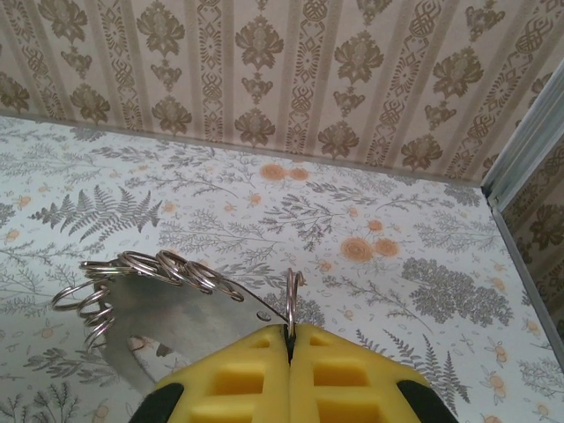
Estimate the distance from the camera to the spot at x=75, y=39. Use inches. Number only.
20.0
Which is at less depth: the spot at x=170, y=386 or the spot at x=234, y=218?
spot at x=170, y=386
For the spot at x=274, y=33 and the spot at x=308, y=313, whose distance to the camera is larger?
spot at x=274, y=33
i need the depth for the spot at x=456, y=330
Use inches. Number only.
14.8
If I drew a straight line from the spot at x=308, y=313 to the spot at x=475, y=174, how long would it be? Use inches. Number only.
16.4
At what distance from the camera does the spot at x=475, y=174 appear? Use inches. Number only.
23.5
